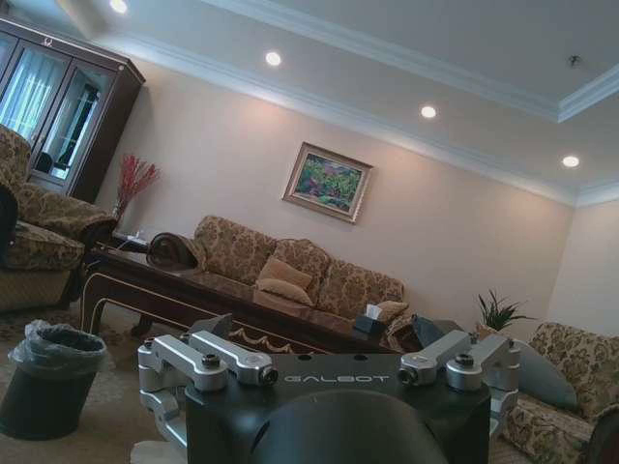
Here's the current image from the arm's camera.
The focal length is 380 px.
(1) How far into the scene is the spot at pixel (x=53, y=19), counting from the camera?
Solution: The distance between the lens and the spot at pixel (x=53, y=19) is 3.96 m.
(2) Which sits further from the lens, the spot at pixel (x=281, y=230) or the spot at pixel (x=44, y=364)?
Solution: Of the spot at pixel (x=44, y=364) and the spot at pixel (x=281, y=230), the more remote from the camera is the spot at pixel (x=281, y=230).
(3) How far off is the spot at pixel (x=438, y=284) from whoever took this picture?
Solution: The z-distance from the camera to the spot at pixel (x=438, y=284) is 3.99 m.
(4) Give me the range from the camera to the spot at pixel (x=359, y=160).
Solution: From the viewpoint of this photo, the spot at pixel (x=359, y=160) is 4.09 m away.
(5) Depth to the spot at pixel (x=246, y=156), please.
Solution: The spot at pixel (x=246, y=156) lies at roughly 4.07 m from the camera.
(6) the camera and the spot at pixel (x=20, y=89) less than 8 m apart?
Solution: Yes.
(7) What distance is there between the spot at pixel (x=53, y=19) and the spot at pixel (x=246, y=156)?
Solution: The segment joining the spot at pixel (x=53, y=19) and the spot at pixel (x=246, y=156) has a length of 2.47 m.
